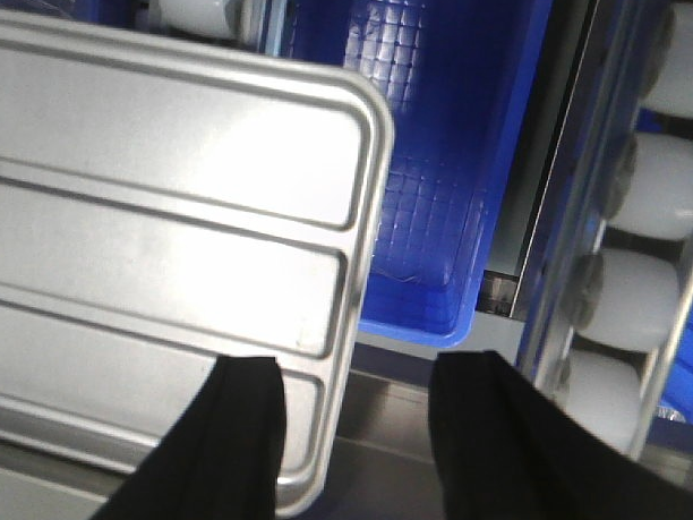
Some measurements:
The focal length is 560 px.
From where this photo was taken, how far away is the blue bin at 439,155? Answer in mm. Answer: Depth: 642 millimeters.
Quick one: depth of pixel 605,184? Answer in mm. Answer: Pixel 605,184 sits about 175 millimeters away.
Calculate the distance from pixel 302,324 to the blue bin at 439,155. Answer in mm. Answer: Straight line: 511 millimeters.
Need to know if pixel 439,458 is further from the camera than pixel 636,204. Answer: No
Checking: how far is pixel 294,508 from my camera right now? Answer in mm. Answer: It's about 171 millimeters away.
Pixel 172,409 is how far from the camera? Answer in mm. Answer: Around 178 millimeters.
